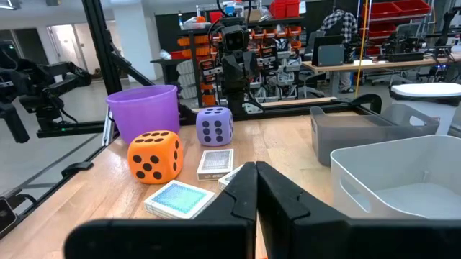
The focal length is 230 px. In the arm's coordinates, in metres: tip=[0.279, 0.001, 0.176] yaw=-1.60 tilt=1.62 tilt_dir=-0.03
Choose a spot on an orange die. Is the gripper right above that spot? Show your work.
Orange die: at (154, 157)
Spot straight below the gripper: below the picture
Offset right in the picture: about -0.159 m
Offset up in the picture: about 0.280 m
Picture right, in the arm's axes = (cos(yaw), sin(yaw)) = (cos(-1.60), sin(-1.60)) = (-0.029, -1.000)
Picture up, in the arm's axes = (-sin(yaw), cos(yaw)) = (1.000, -0.029)
Move = offset right * picture right + offset up * picture up = -0.159 * (-0.029, -1.000) + 0.280 * (1.000, -0.029) = (0.285, 0.151) m
Goal = tip + move = (0.279, 0.001) + (0.285, 0.151) = (0.564, 0.152) m
Length of the move = sqrt(0.285^2 + 0.151^2) = 0.323 m
Lined up (within 0.02 m)? 0.323 >= 0.02, so no
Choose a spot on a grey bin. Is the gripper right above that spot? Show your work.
Grey bin: at (349, 130)
Spot straight below the gripper: below the picture
Offset right in the picture: about 0.190 m
Offset up in the picture: about 0.292 m
Picture right, in the arm's axes = (cos(yaw), sin(yaw)) = (cos(-1.60), sin(-1.60)) = (-0.029, -1.000)
Picture up, in the arm's axes = (-sin(yaw), cos(yaw)) = (1.000, -0.029)
Move = offset right * picture right + offset up * picture up = 0.190 * (-0.029, -1.000) + 0.292 * (1.000, -0.029) = (0.286, -0.198) m
Goal = tip + move = (0.279, 0.001) + (0.286, -0.198) = (0.565, -0.197) m
Length of the move = sqrt(0.286^2 + (-0.198)^2) = 0.348 m
Lined up (within 0.02 m)? 0.348 >= 0.02, so no
